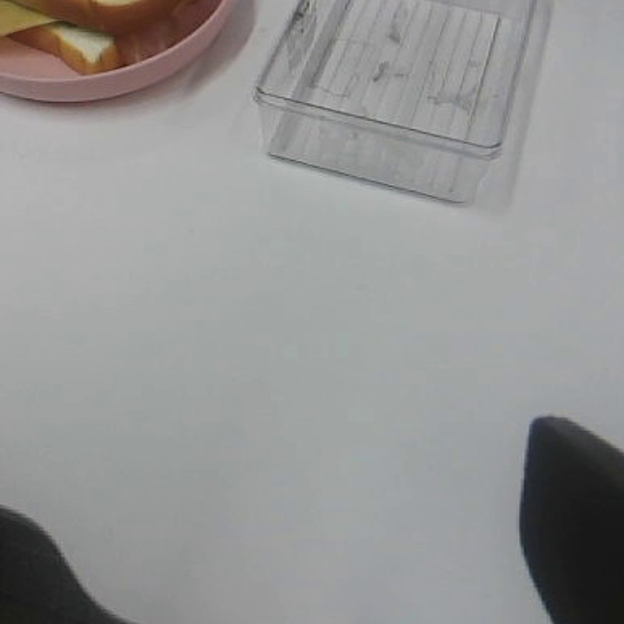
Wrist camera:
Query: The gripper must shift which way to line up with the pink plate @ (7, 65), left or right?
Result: left
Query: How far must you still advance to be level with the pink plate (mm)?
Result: 420 millimeters
